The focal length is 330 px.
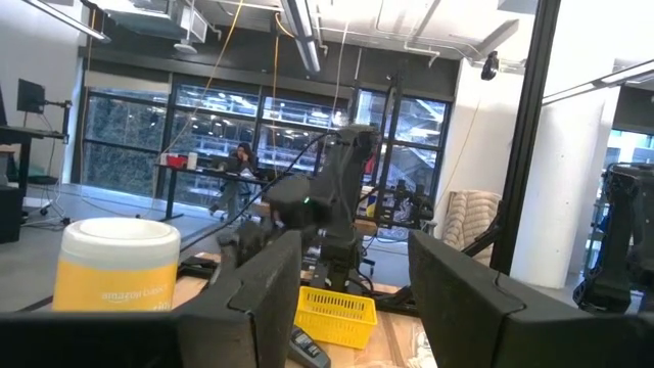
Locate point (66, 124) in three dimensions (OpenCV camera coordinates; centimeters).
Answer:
(-320.1, -76.9, 399.9)

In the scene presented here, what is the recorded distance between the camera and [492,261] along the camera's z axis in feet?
2.486

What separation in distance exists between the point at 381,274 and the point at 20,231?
359.4 cm

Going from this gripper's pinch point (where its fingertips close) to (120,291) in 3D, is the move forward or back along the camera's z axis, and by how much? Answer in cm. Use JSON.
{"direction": "forward", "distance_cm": 19.5}

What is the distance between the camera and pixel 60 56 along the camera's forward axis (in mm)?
4197

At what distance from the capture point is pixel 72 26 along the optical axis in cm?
409.2

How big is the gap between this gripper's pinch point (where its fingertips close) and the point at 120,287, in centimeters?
29.1

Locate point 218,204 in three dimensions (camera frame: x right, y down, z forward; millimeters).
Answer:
(-1490, 239, 4448)

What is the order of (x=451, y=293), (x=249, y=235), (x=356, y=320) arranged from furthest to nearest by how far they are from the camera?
(x=356, y=320), (x=249, y=235), (x=451, y=293)

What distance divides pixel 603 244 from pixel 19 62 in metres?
5.316

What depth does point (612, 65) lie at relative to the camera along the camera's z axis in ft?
11.311

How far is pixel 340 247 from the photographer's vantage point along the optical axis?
2.452 ft

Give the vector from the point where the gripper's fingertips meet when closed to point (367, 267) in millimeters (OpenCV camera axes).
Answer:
(403, 846, 3470)

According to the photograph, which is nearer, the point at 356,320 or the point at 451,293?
the point at 451,293

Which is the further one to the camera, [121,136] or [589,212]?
[121,136]

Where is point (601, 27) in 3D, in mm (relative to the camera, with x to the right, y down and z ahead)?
(2867, -1685, 3450)

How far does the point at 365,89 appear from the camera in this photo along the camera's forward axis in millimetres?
4585

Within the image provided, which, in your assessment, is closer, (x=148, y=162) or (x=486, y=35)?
(x=486, y=35)

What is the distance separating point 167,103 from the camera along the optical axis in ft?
15.421

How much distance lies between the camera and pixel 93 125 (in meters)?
4.740

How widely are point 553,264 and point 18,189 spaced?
17.744 feet

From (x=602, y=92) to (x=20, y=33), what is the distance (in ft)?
21.580

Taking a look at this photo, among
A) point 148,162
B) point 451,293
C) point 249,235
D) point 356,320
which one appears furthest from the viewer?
point 148,162

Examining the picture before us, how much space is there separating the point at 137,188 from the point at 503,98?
505.5 cm

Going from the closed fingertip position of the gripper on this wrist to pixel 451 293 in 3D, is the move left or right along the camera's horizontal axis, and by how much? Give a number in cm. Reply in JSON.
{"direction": "right", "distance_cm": 1.8}

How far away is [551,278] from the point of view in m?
3.682

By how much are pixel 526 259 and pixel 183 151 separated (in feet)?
15.014
